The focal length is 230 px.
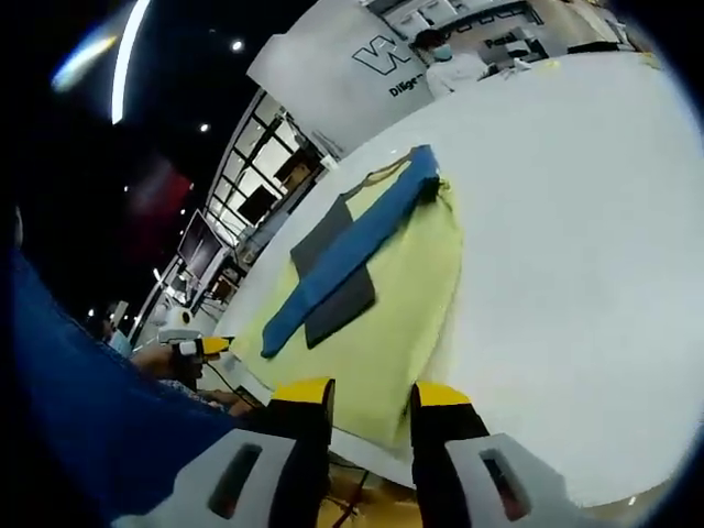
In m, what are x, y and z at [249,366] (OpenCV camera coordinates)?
(-0.174, 0.135, 0.296)

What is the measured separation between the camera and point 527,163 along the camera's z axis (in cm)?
17.6

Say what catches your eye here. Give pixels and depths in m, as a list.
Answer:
- grey rectangle (343, 307): 0.224 m
- blue strip (352, 248): 0.290 m
- garment (402, 319): 0.167 m

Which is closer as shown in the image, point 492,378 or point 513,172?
point 492,378

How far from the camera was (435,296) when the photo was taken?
159 mm

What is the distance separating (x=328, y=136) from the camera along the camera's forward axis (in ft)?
8.55

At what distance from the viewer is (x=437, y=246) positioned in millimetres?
190

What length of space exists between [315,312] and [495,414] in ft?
0.69

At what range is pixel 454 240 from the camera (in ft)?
0.60

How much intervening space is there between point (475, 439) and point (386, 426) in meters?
0.07

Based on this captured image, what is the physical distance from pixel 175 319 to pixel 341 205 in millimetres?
413

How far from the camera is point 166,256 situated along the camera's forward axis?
4050 millimetres

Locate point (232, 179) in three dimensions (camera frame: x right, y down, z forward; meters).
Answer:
(-3.130, -2.248, 4.462)

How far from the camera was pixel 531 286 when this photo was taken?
0.11 meters

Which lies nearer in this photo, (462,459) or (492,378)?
(462,459)

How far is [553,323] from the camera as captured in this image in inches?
3.57

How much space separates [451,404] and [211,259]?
1141 mm

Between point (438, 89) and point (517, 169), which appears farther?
point (438, 89)
